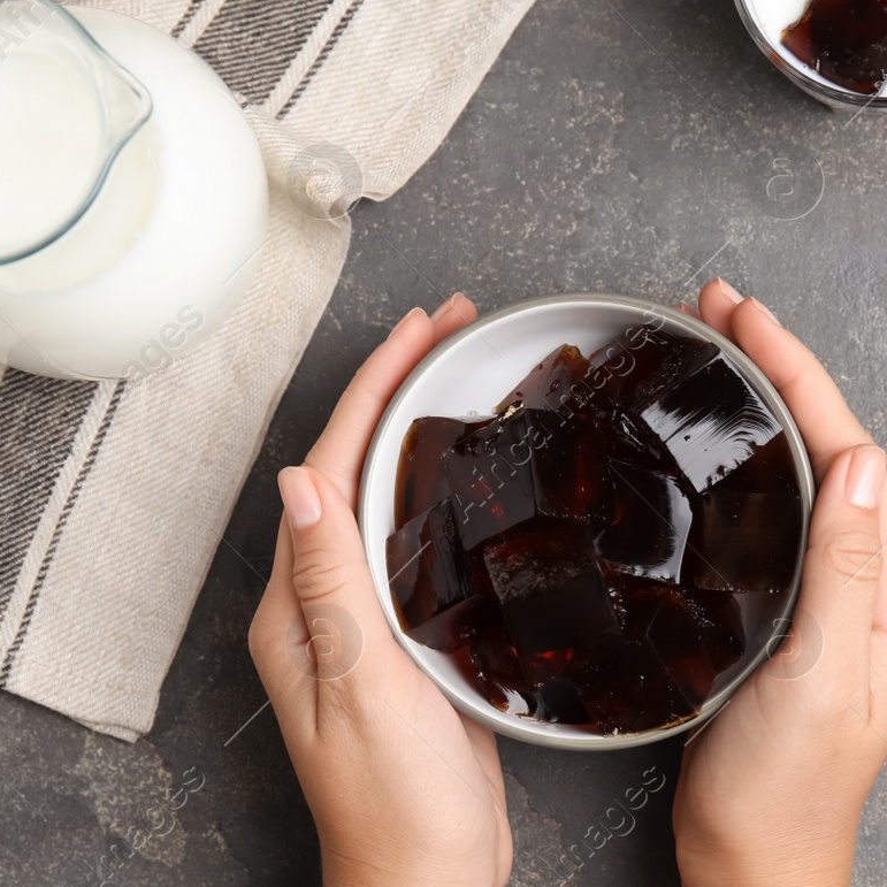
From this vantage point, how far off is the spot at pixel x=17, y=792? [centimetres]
Around 47.9 centimeters

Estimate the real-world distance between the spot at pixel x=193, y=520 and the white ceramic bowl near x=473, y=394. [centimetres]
Around 11.2 centimeters

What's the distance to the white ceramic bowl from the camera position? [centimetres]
Around 42.6 centimeters

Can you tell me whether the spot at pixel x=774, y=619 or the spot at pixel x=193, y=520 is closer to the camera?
The spot at pixel x=774, y=619

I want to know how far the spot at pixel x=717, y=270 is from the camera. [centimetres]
Around 48.6 centimeters

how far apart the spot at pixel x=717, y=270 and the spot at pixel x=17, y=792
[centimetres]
Around 29.0 centimeters

